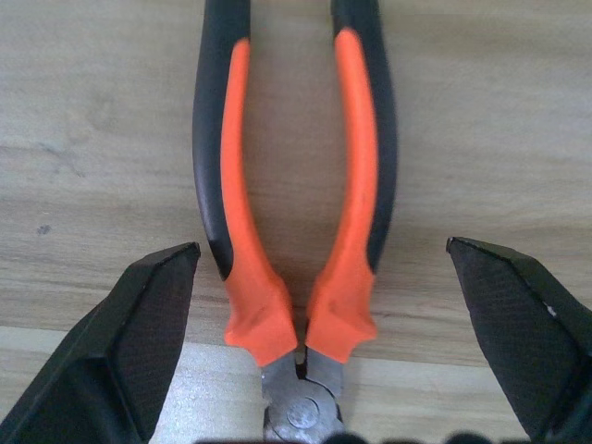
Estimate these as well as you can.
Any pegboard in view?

No.

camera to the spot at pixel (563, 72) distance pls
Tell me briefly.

113 mm from the camera.

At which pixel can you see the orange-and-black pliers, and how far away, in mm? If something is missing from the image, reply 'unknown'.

(360, 186), 95 mm

